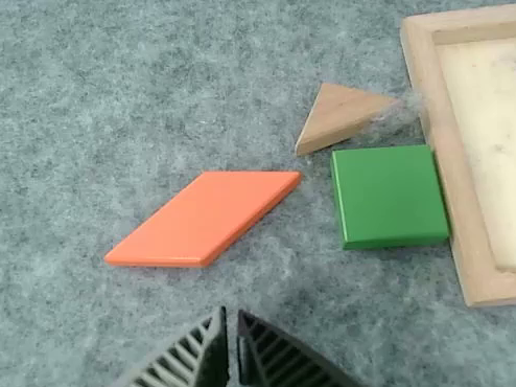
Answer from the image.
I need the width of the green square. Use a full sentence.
Measured across, the green square comes to 0.034 m.
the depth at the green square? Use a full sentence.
The image puts the green square at a depth of 0.155 m.
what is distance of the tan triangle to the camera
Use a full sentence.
Judging by eye, the tan triangle is 0.173 m from the camera.
